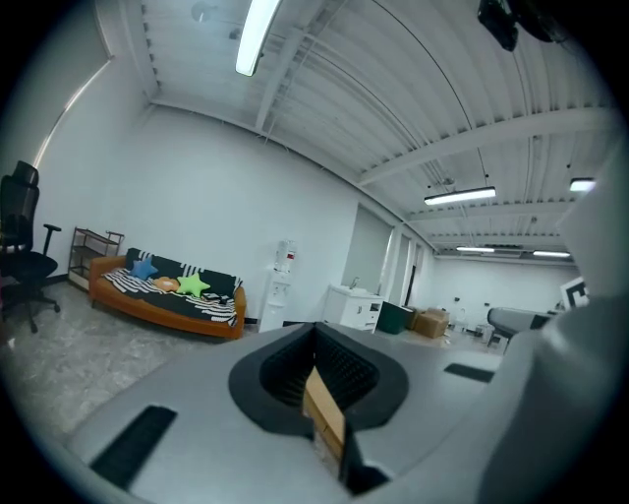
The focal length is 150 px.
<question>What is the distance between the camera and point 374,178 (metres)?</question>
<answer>2.18 meters</answer>
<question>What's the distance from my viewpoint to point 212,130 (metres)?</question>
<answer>1.45 meters</answer>
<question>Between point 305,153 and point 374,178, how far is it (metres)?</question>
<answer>1.19 meters</answer>
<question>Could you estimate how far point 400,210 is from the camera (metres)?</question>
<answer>3.20 meters</answer>
